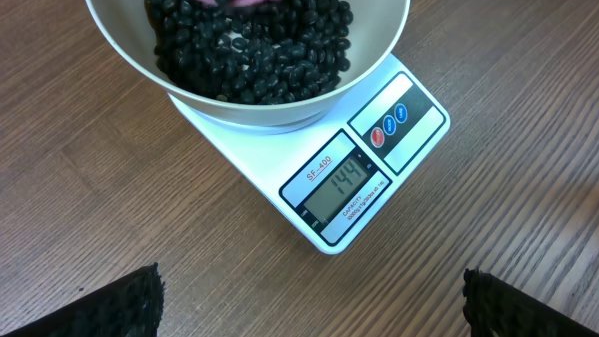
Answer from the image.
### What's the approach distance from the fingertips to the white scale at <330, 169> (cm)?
around 14.2 cm

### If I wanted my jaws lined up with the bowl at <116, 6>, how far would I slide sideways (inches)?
left by 4.2 in

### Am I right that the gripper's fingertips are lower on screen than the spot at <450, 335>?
no

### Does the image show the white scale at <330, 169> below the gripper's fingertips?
no

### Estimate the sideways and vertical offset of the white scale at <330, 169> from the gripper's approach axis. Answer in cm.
right by 0.7 cm, then down by 3.0 cm

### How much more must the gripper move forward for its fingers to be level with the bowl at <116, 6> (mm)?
around 119 mm

